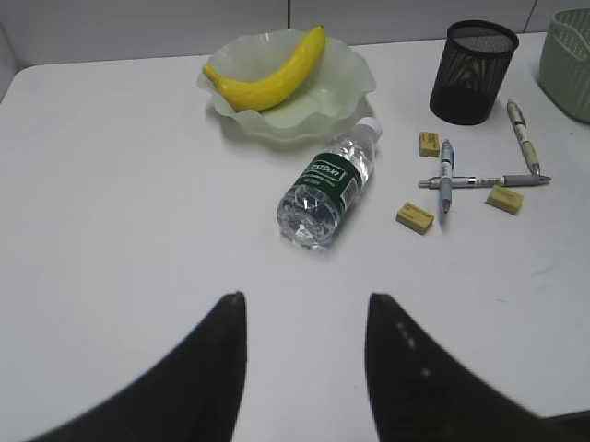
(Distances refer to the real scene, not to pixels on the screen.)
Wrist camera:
what is distance between the spot at (489, 301) and the spot at (60, 109)

About 557mm.

Could you estimate how far the spot at (523, 55) is from the camera?

About 703mm.

From this vantage point, how far off is the spot at (225, 378)?

About 93mm.

